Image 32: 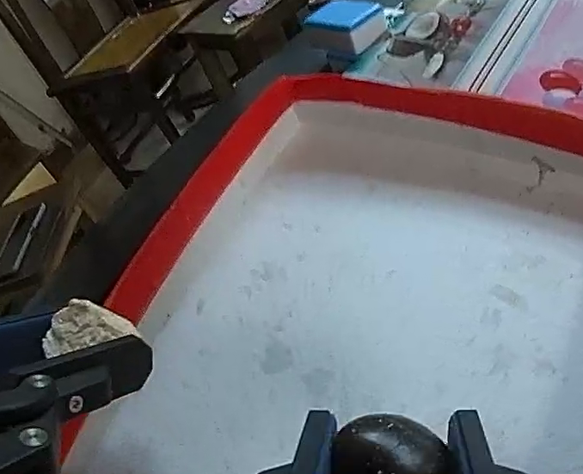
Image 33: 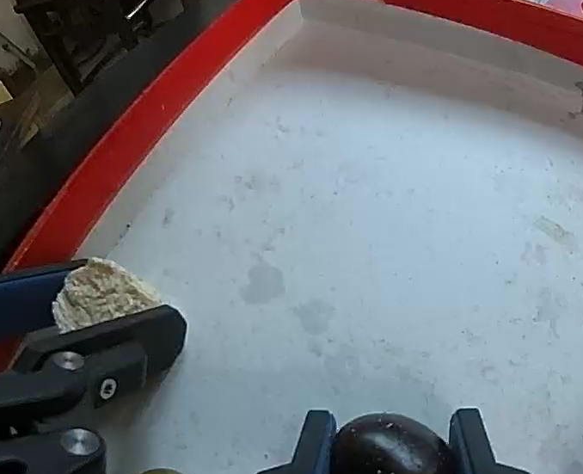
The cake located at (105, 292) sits 14 centimetres from the camera.
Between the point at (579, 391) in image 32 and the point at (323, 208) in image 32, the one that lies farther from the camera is the point at (323, 208) in image 32.
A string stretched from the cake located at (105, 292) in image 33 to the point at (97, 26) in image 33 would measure 147 centimetres.
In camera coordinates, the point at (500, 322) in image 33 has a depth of 13 centimetres.
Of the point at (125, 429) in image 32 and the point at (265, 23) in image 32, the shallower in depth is the point at (125, 429) in image 32.
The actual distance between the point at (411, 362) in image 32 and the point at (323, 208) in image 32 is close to 8 centimetres.
